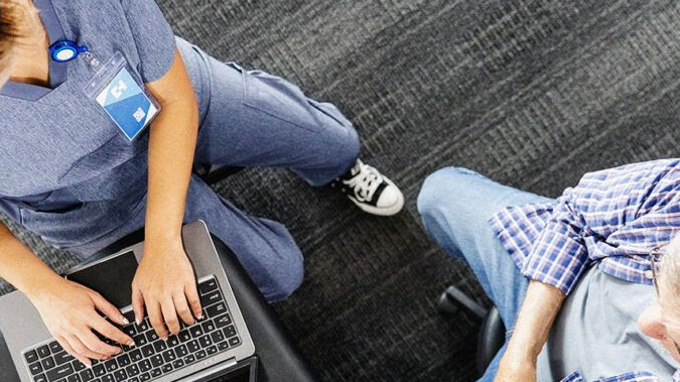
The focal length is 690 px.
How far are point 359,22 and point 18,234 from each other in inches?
40.0

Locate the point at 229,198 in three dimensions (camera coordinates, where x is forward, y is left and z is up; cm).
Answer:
(179, 29, -2)

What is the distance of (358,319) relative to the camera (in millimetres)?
1730

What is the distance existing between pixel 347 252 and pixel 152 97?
31.5 inches

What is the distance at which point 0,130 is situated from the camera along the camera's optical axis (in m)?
0.93

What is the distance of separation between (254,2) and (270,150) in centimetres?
55

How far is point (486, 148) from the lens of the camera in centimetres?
178

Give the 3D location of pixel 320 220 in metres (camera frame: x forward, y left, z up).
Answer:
(1.77, 0.05, -0.08)

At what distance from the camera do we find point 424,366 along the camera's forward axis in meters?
1.71

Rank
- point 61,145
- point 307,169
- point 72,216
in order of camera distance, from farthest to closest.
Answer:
point 307,169 → point 72,216 → point 61,145

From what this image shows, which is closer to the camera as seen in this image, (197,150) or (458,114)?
(197,150)

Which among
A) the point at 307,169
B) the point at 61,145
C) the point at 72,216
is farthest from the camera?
the point at 307,169

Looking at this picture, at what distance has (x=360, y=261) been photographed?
5.76ft

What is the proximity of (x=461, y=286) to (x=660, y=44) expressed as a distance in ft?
2.64

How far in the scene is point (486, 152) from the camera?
178cm

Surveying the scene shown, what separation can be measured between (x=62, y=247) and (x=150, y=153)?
327mm

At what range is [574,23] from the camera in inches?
71.1

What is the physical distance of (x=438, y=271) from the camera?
5.73 ft

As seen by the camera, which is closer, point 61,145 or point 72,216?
point 61,145

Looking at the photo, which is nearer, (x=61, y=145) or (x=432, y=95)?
(x=61, y=145)

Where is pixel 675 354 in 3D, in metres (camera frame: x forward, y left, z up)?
(0.96, -0.47, -0.23)

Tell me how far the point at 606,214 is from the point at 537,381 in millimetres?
347

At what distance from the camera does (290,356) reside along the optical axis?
3.44ft
